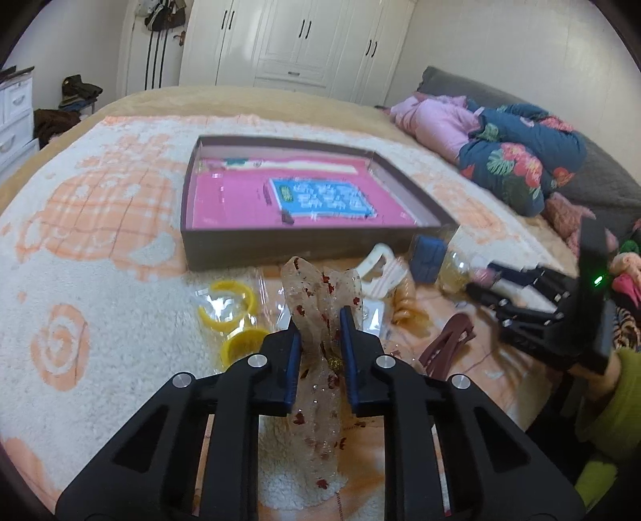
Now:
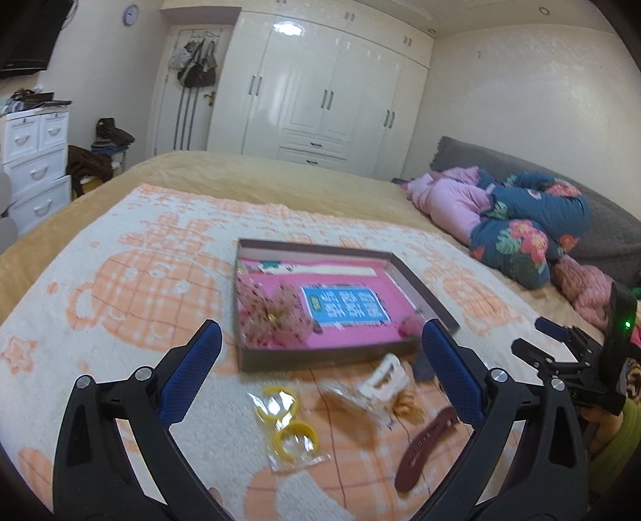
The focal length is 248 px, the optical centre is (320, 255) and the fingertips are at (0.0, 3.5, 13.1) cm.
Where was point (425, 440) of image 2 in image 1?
[434, 358]
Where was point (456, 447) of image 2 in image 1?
[475, 370]
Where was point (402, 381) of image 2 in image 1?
[399, 275]
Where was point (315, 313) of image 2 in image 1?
[285, 203]
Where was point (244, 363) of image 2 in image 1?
[191, 257]
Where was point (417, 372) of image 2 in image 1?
[415, 272]
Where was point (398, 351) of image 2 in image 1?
[389, 242]
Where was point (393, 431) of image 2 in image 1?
[392, 345]
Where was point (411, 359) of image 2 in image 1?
[406, 256]
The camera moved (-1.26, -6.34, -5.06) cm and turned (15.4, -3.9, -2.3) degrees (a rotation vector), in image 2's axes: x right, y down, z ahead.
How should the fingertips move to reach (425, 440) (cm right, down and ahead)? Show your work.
Same point in image 1: (434, 358)
Lens distortion: too large to triangulate
Depth by eye ≈ 17.6 cm
Right of the camera ≈ 10.3 cm
Down from the camera ≈ 18.3 cm
From the fingertips = (right, down, depth) - fingertips = (10.3, 18.3, 17.6) - (0.0, 3.5, 13.1) = (10.3, 14.8, 4.5) cm
Would the fingertips close on that exact spot? no
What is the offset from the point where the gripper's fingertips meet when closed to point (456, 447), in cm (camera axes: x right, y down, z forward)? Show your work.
Same point in image 1: (475, 370)
Lens distortion: too large to triangulate
Depth by eye ≈ 16.6 cm
Right of the camera ≈ 14.0 cm
Down from the camera ≈ 19.7 cm
From the fingertips = (right, down, depth) - fingertips = (14.0, 19.7, 16.6) - (0.0, 3.5, 13.1) = (14.0, 16.2, 3.5) cm
Would the fingertips close on that exact spot? no
